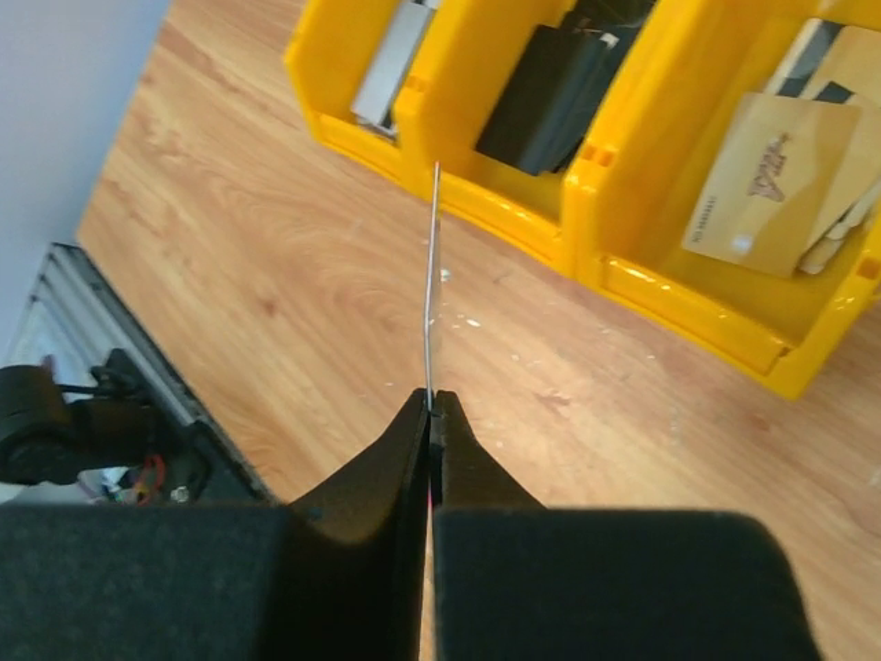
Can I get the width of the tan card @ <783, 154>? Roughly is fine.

Looks like 5 centimetres.

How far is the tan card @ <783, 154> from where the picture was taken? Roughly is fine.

Around 29 centimetres.

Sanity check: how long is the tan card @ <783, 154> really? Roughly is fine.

around 8 centimetres

